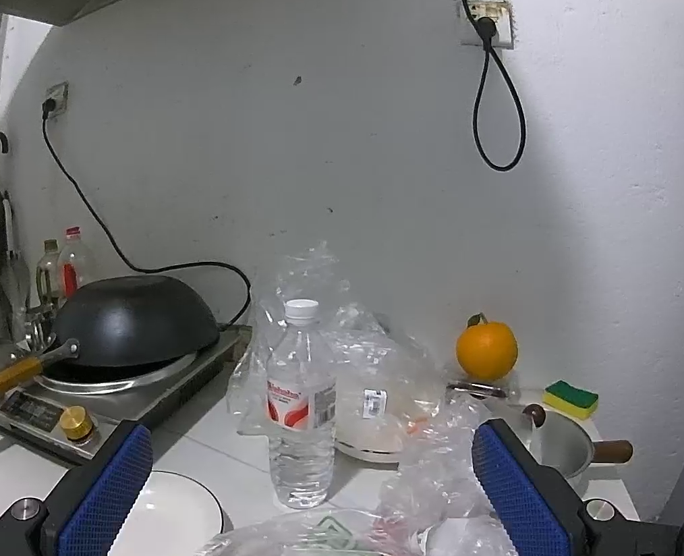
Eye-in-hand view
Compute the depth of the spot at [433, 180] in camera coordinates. I'd say 657 millimeters.
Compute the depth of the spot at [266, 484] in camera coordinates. I'd say 442 millimeters.
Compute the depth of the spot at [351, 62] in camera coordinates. I'd say 649 millimeters.
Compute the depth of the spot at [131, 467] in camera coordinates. I'd say 90 millimeters.
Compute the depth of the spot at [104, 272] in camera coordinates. I'd say 857 millimeters.
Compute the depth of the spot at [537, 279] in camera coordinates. I'd say 642 millimeters.
